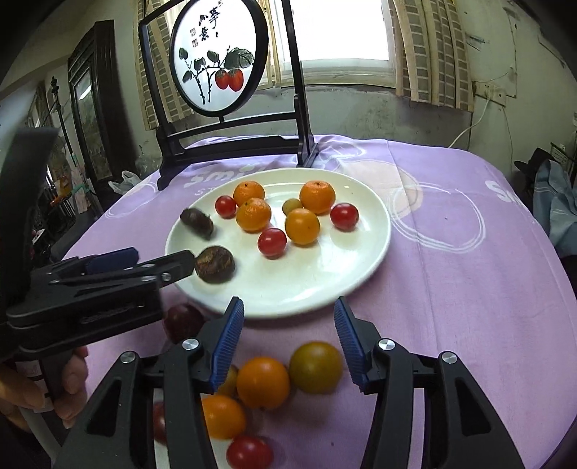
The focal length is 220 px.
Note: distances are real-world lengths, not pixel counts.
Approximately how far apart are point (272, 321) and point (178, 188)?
14.53 inches

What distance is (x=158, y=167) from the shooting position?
1.234 metres

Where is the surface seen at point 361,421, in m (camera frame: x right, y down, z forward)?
(0.049, 0.121, 0.112)

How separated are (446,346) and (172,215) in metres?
0.410

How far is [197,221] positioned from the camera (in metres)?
0.253

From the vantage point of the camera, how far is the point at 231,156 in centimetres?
44.1

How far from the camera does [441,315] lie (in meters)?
0.157

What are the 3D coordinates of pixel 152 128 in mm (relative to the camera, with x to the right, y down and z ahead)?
(-696, -595, 854)

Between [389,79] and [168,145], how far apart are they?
873 mm

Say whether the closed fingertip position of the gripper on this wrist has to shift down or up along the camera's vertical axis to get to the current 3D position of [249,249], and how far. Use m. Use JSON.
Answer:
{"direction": "up", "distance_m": 0.032}

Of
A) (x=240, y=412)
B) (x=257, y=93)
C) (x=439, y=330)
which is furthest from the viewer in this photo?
(x=257, y=93)

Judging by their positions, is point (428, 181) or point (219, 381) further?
point (428, 181)

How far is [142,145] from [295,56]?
1.464 metres

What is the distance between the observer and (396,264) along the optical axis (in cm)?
20.8

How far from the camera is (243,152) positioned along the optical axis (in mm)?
429

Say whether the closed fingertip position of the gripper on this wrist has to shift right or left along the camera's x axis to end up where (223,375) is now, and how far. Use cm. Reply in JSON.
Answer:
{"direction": "left", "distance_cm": 2.6}

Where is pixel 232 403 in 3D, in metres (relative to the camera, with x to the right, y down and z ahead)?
(-0.037, 0.102, 0.114)

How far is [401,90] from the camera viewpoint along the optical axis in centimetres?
61.1

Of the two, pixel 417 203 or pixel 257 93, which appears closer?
pixel 417 203

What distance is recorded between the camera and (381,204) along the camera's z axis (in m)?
0.236

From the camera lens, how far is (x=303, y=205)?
272 mm

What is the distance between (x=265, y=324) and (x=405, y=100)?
1011 millimetres

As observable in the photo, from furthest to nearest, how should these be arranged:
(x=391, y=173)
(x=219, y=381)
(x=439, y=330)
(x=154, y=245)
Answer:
1. (x=391, y=173)
2. (x=154, y=245)
3. (x=439, y=330)
4. (x=219, y=381)

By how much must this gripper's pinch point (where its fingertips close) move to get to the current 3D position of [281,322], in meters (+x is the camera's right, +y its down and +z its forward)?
(-0.008, 0.029, 0.054)

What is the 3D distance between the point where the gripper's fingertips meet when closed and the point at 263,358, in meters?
0.044

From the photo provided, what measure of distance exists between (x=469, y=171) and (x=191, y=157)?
0.612 metres

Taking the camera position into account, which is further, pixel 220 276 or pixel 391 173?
pixel 391 173
